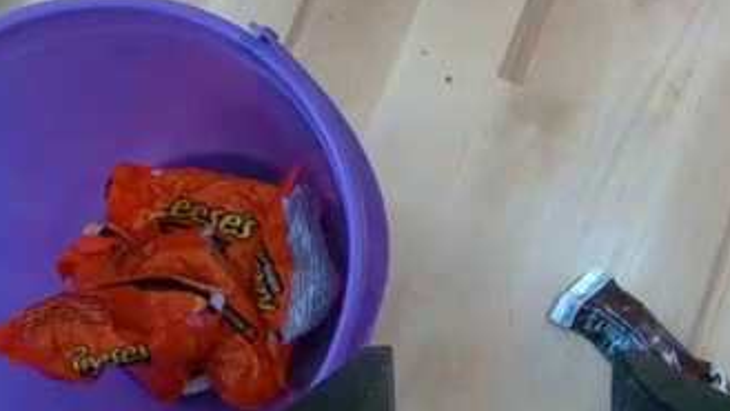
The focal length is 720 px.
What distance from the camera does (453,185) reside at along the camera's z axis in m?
0.313

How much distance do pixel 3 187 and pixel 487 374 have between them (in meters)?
0.195

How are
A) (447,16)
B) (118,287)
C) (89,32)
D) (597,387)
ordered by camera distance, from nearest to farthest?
(89,32) < (118,287) < (597,387) < (447,16)

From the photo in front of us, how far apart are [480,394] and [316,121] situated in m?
0.153

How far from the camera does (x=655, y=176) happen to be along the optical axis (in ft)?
1.003

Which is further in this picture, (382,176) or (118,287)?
(382,176)

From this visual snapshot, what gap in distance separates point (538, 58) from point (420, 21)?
2.17 inches

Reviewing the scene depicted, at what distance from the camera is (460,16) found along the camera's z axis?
1.065ft

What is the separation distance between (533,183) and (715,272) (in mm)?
88

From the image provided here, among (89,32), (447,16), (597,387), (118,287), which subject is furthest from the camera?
(447,16)

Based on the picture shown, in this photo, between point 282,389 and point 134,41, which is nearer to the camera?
point 134,41

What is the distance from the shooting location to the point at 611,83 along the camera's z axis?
31.4cm

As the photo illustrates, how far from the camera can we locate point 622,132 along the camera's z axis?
31.0 cm

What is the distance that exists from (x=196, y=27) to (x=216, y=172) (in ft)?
0.359

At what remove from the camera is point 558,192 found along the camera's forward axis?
1.012ft

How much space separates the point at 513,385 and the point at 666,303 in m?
0.075

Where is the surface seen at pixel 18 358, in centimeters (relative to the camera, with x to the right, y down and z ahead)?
(-11.7, 5.3, 25.5)

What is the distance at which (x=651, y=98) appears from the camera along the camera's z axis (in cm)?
31.1

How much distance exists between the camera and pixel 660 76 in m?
0.312

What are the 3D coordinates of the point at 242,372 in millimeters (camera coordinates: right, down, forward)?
(-46, 64, 278)

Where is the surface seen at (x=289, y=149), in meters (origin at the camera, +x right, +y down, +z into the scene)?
(-0.027, -0.020, 0.276)

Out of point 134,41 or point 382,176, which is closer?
point 134,41

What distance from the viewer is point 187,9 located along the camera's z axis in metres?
0.210
